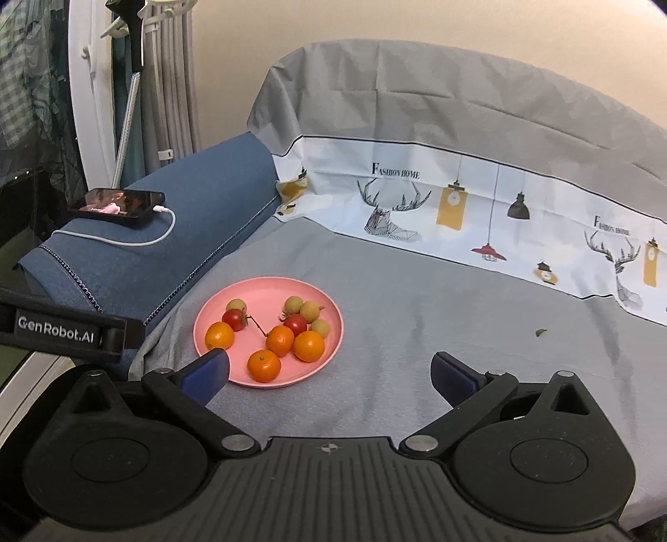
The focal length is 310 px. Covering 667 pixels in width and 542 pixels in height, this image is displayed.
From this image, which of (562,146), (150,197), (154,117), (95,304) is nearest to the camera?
(95,304)

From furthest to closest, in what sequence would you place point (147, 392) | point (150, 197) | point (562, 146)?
point (562, 146) > point (150, 197) > point (147, 392)

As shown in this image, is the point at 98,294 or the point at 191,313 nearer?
the point at 98,294

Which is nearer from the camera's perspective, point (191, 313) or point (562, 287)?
point (191, 313)

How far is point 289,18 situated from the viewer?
0.71 metres

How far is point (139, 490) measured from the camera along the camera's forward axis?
0.04 meters

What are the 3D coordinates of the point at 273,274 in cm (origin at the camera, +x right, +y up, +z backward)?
(-9.7, 0.9, -52.0)

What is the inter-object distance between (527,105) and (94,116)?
1335 millimetres

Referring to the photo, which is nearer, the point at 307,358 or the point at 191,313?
the point at 307,358

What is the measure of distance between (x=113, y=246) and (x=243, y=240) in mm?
303

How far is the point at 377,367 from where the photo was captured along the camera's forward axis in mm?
384

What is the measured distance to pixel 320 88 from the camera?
0.66 meters

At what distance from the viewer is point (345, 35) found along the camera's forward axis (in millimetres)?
700

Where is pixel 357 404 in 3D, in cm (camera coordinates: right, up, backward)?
(3.1, -14.4, -34.0)

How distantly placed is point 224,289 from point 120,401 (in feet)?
1.29

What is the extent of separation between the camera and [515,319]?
17.83 inches

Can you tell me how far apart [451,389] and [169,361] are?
0.34m

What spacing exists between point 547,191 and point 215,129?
3.574ft

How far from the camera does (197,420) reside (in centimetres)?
6.3

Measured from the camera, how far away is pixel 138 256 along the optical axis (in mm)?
345

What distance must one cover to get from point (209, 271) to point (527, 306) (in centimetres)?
55.3

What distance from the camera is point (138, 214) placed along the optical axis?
344 millimetres

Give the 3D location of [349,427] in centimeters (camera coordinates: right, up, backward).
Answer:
(2.1, -16.2, -31.6)
